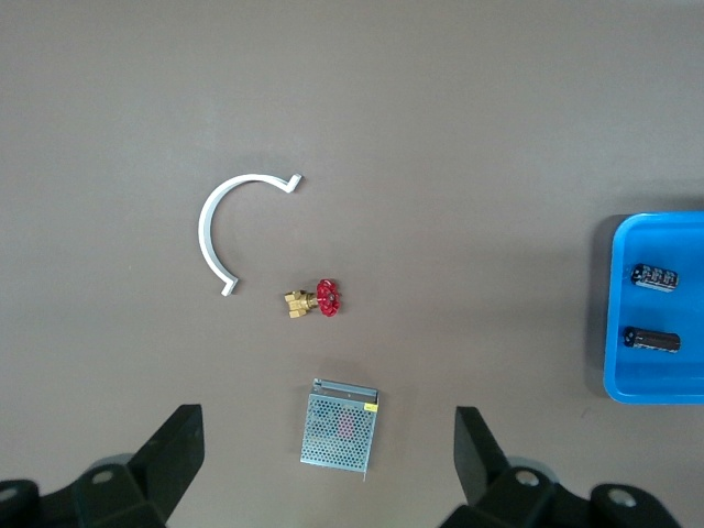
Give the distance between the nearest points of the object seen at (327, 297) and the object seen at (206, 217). roughly 0.070 m
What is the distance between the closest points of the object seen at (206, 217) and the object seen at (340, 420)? roughly 0.178 m
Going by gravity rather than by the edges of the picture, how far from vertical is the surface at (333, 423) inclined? roughly 88 deg
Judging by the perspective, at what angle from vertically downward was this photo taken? roughly 9 deg
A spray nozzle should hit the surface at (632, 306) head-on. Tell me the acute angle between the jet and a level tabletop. roughly 90 deg
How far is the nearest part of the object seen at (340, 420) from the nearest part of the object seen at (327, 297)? roughly 0.102 m
